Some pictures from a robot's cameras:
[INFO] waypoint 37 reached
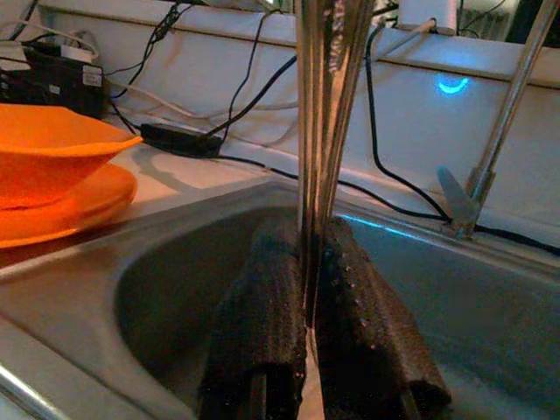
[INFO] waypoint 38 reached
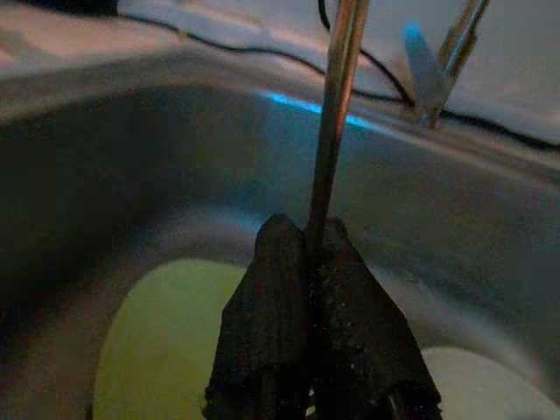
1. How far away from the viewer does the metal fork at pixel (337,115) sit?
about 67 millimetres
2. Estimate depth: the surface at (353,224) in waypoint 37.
about 452 millimetres
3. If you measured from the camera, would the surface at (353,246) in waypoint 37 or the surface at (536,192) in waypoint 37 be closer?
the surface at (353,246) in waypoint 37
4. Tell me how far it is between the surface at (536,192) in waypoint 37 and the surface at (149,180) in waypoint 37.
about 491 millimetres
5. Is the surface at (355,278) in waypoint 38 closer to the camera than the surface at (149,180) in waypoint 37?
yes
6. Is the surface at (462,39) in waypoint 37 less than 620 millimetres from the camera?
yes
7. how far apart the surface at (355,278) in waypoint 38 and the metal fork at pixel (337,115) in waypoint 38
about 32 millimetres
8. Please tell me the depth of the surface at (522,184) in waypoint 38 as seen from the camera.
about 305 millimetres
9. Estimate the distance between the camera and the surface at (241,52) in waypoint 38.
about 420 millimetres
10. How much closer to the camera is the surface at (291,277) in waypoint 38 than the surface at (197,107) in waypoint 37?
550 millimetres
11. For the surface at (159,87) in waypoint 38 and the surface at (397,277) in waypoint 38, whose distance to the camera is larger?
the surface at (397,277) in waypoint 38
